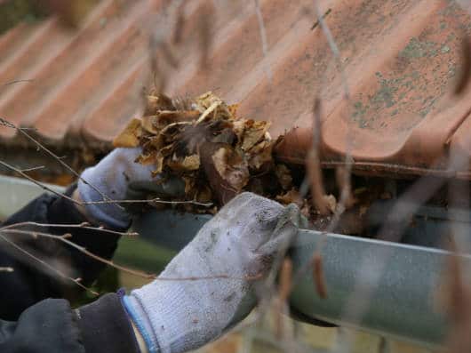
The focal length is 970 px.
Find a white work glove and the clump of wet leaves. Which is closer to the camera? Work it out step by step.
White work glove: at (121, 186), depth ≈ 108.7 cm
Clump of wet leaves: at (206, 149), depth ≈ 94.9 cm
Compare the depths: 94.9 < 108.7
Closer to the camera: clump of wet leaves
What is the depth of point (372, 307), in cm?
82.6
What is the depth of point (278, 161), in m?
0.956
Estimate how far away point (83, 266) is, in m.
1.154
